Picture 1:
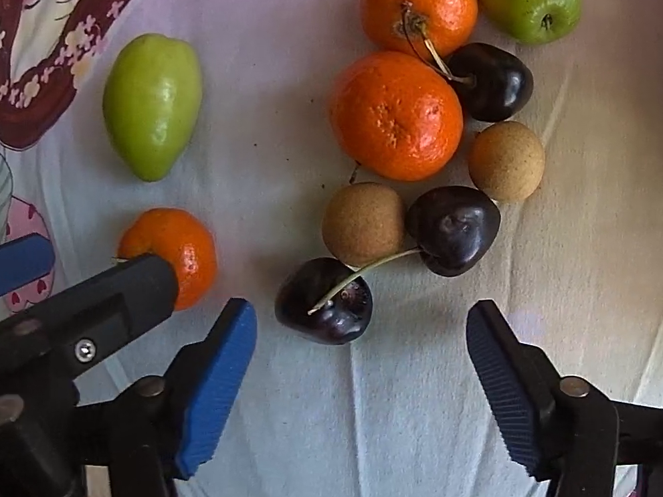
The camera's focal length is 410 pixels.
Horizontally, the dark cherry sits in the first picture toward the right.
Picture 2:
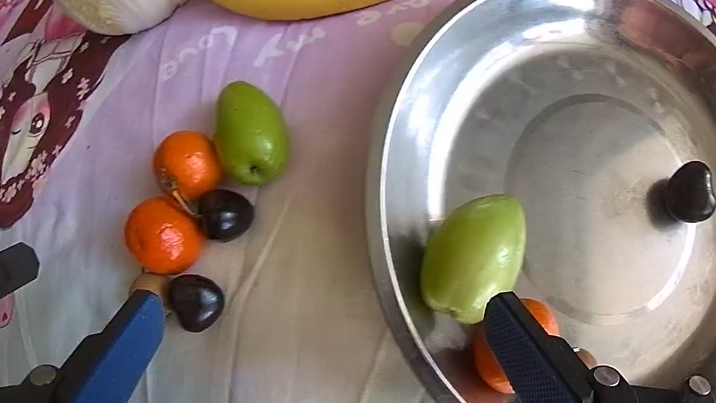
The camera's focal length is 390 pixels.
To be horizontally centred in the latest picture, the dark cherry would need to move right.
